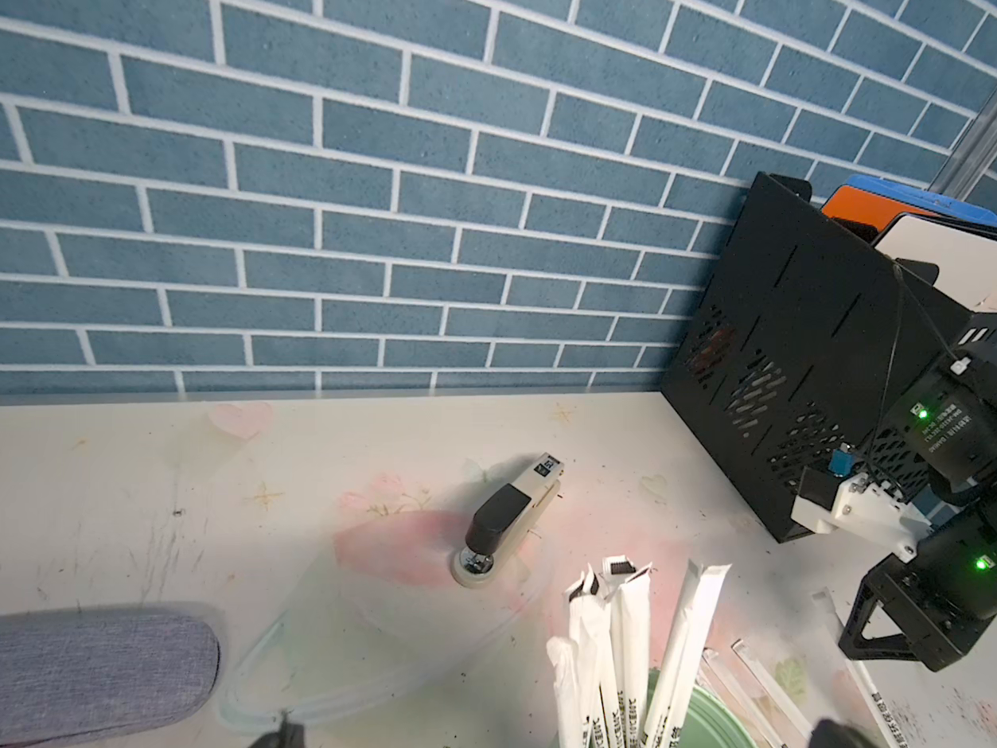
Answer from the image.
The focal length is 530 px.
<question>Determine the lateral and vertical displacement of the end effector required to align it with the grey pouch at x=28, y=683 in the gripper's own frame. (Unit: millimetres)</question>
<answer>Left 285 millimetres, then down 154 millimetres.</answer>
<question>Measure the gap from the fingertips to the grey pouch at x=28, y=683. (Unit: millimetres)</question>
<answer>Roughly 352 millimetres.</answer>
